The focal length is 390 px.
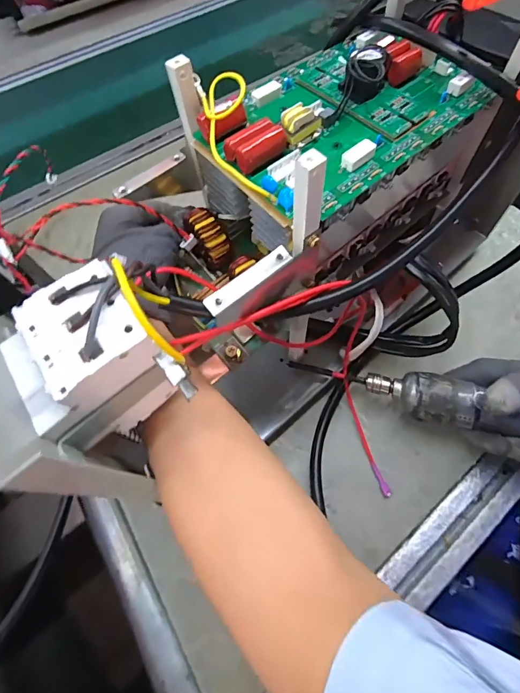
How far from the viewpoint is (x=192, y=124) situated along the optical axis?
0.241m

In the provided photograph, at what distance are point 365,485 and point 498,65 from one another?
15.18 inches

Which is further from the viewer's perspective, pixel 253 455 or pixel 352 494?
pixel 352 494

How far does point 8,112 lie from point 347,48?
689mm

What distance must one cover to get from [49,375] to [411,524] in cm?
35.1

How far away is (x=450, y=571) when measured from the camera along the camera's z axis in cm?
39.2

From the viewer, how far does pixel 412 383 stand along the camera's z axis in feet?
1.265

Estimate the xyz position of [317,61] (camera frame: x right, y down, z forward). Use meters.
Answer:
(0.046, -0.232, 0.266)

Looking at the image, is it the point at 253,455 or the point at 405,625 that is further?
the point at 253,455

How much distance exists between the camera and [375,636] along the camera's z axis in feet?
0.702

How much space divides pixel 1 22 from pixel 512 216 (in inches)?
43.75

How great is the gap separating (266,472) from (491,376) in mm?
249

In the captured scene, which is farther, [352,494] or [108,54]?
[108,54]

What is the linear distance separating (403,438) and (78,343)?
0.347 m

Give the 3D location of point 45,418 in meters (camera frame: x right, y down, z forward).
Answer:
(-0.092, 0.026, 0.182)

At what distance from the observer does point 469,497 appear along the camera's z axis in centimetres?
41.1

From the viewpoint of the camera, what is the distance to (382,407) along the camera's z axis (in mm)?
437

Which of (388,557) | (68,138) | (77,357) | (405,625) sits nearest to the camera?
(77,357)

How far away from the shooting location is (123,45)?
69.5cm

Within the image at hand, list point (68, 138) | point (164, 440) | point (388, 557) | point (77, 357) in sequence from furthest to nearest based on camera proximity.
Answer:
point (68, 138) → point (388, 557) → point (164, 440) → point (77, 357)

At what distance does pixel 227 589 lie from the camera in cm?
23.0

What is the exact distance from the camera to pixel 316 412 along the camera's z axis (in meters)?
0.434

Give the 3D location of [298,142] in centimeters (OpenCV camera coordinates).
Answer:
(2.5, -13.3, 22.7)
